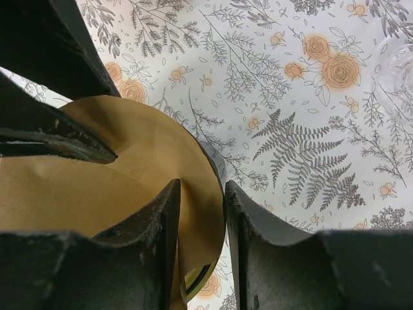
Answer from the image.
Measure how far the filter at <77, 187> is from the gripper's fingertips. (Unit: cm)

approx 7.0 centimetres

